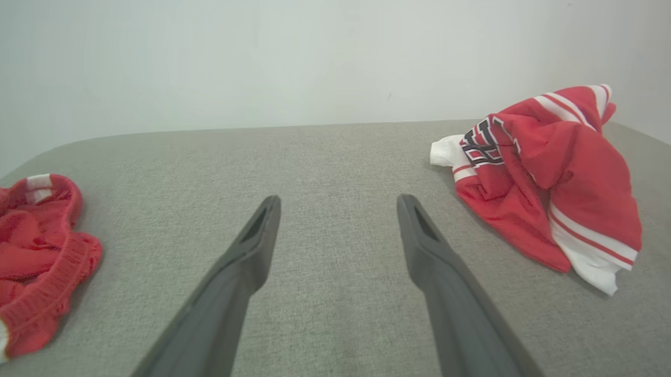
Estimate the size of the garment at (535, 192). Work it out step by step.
Actual size ≈ 14.6 cm
Edges: (516, 104), (552, 269)
Apparent size = √((552 - 516)² + (269 - 104)²) = 169 px
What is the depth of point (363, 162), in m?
0.342
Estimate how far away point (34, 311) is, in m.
0.155
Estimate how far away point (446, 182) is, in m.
0.311
